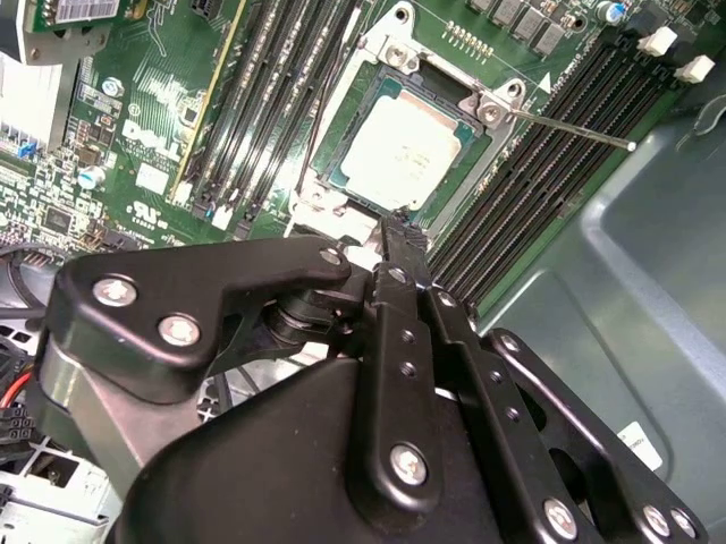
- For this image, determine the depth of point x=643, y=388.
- Along the camera's viewing axis, point x=643, y=388 is 15.0 centimetres out.
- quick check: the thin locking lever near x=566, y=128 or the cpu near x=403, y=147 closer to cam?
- Weighing the thin locking lever near x=566, y=128 against the cpu near x=403, y=147 for camera distance, the nearer is the thin locking lever.
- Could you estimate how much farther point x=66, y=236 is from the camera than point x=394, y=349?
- The offset in depth of point x=66, y=236 relative to point x=394, y=349 is 13.8 centimetres.
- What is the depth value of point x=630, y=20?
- Along the camera's viewing axis, point x=630, y=20 is 16.4 centimetres out.
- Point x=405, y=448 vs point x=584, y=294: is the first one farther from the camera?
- No.
